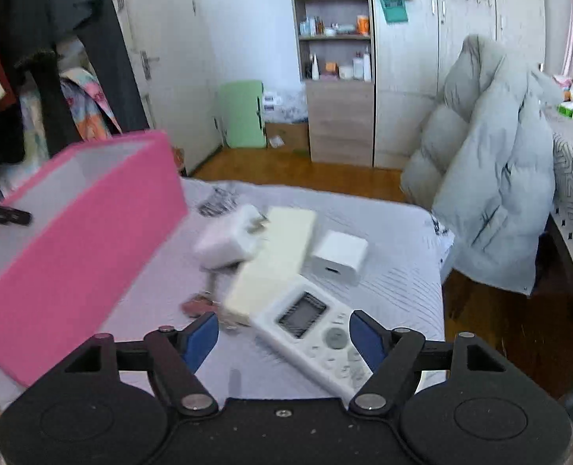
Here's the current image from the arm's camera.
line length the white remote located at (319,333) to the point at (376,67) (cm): 186.0
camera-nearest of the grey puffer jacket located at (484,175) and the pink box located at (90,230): pink box
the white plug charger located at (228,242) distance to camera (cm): 25.1
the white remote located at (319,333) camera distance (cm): 18.8
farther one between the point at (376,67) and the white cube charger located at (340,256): point at (376,67)
